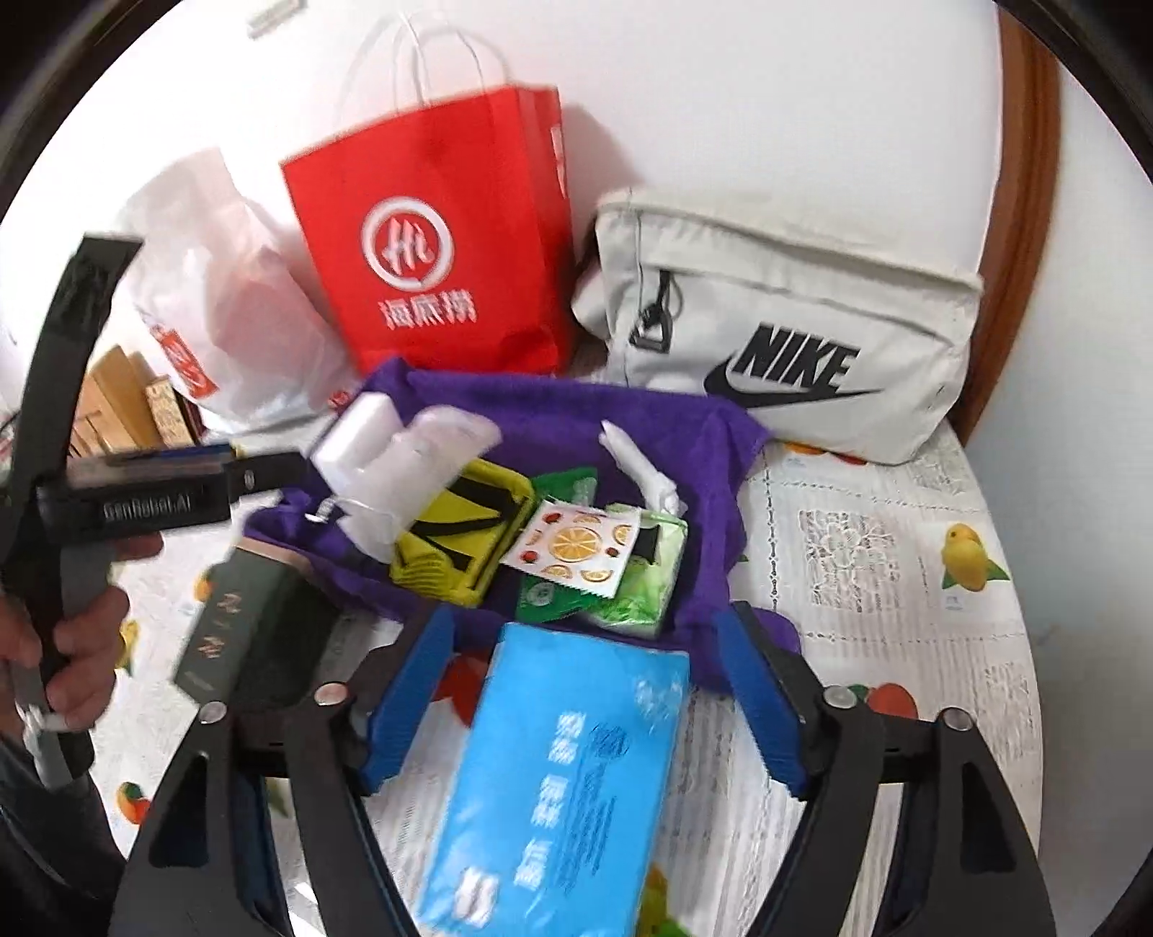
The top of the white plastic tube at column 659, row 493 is 4.1 centimeters above the table.
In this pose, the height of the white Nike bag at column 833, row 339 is 17.3 centimeters.
